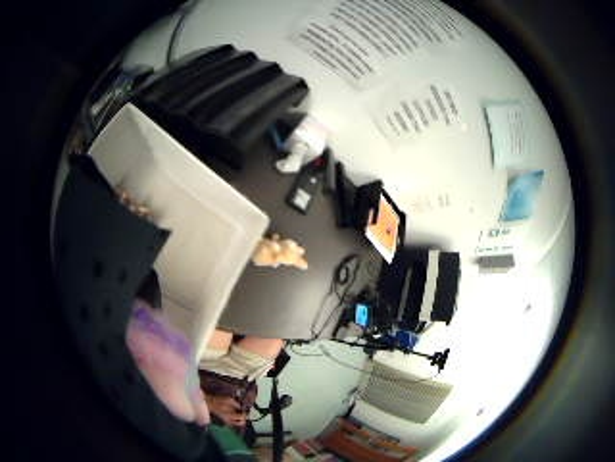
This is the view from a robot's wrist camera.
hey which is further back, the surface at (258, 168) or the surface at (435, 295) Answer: The surface at (435, 295).
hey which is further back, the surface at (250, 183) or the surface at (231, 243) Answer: The surface at (250, 183).
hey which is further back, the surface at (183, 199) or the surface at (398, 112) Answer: The surface at (398, 112).
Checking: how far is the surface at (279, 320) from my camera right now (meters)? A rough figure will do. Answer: 0.41 meters.
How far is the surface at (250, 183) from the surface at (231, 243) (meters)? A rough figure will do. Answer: 0.19 meters.
